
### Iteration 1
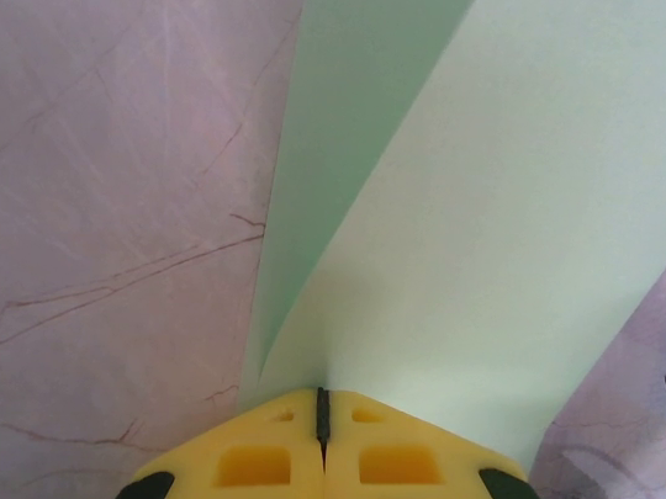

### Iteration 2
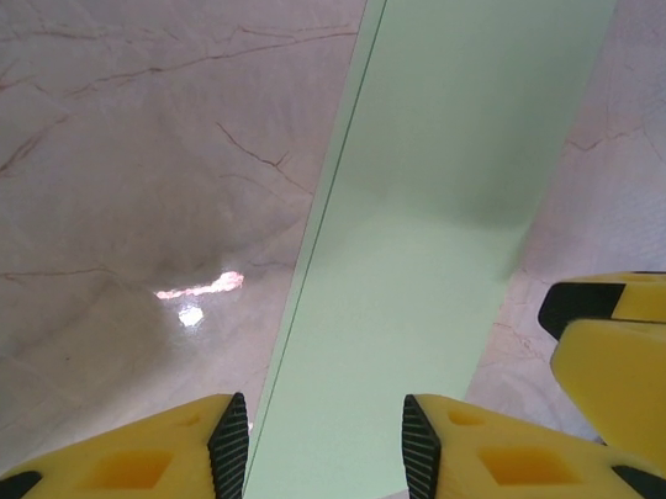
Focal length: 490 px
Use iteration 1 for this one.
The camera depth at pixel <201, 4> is 6.4 cm.

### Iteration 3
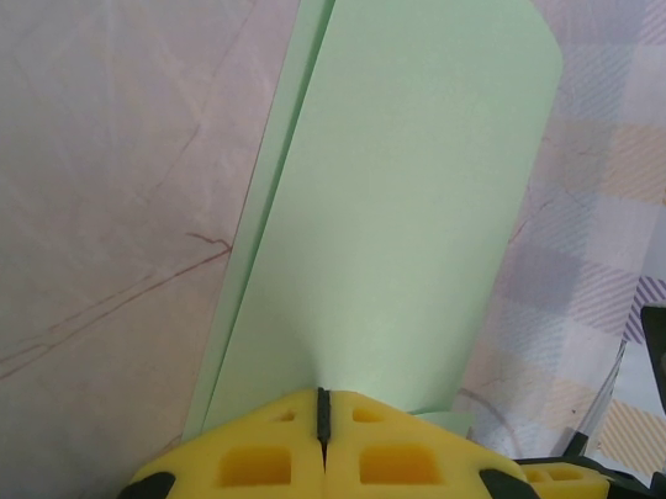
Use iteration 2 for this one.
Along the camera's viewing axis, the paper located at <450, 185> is 14.2 cm out.

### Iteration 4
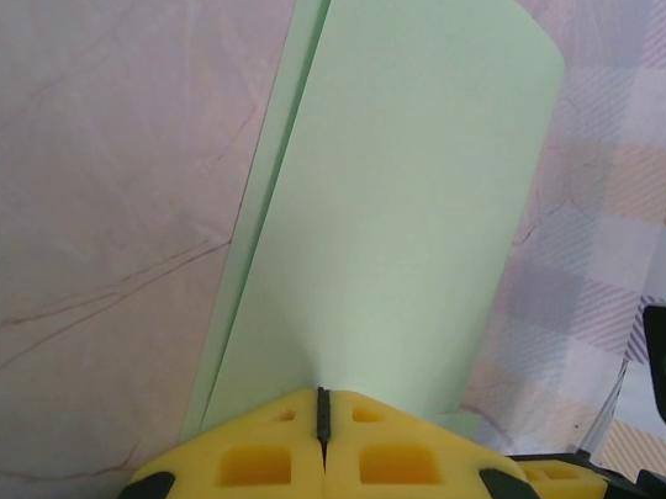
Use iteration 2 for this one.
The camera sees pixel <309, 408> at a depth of 13.8 cm.
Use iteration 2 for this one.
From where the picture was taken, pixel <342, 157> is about 11.1 cm away.
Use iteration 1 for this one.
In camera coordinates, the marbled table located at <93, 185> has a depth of 6.3 cm.
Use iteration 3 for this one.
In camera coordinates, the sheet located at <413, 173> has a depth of 10.2 cm.
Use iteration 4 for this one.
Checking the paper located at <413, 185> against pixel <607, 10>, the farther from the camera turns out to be pixel <607, 10>.
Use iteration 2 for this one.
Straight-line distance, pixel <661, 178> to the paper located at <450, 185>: 18.9 cm.
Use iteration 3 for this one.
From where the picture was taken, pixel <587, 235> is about 26.1 cm away.
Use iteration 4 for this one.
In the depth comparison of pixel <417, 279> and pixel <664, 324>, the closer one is pixel <417, 279>.
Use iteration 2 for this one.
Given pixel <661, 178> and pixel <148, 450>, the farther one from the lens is pixel <661, 178>.
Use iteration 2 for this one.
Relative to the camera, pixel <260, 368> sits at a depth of 11.9 cm.
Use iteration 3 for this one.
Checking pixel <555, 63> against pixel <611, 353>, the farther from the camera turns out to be pixel <611, 353>.
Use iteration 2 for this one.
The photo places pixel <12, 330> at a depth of 7.8 cm.
